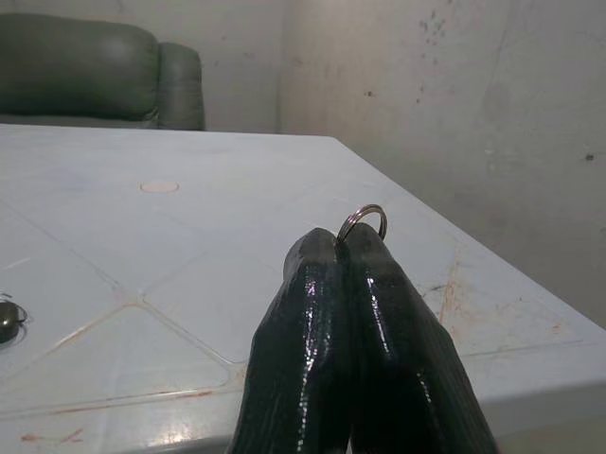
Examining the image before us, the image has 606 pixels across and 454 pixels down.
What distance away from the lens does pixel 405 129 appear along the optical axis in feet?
2.668

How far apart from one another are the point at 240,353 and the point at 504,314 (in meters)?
0.241

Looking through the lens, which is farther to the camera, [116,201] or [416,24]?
[416,24]

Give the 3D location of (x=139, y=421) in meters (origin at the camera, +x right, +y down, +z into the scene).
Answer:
(-0.088, 0.106, 0.205)

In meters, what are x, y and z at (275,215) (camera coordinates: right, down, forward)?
(-0.035, -0.011, 0.479)

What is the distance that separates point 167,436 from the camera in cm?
19.9

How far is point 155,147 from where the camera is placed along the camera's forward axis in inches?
32.36

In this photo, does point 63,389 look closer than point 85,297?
Yes

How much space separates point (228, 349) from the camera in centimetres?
26.0

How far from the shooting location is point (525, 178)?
1.777ft

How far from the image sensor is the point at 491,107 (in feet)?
1.952

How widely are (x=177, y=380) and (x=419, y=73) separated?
0.731m

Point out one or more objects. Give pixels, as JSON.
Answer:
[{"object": "small metal ring", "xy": [363, 220]}]

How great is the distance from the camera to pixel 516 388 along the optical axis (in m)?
0.268

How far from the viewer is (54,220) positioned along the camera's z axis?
1.335ft

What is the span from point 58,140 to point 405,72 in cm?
76.4

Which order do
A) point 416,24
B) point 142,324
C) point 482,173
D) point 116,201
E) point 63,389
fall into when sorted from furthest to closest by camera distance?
point 416,24 > point 482,173 > point 116,201 > point 142,324 > point 63,389

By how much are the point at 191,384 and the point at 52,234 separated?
0.823 ft
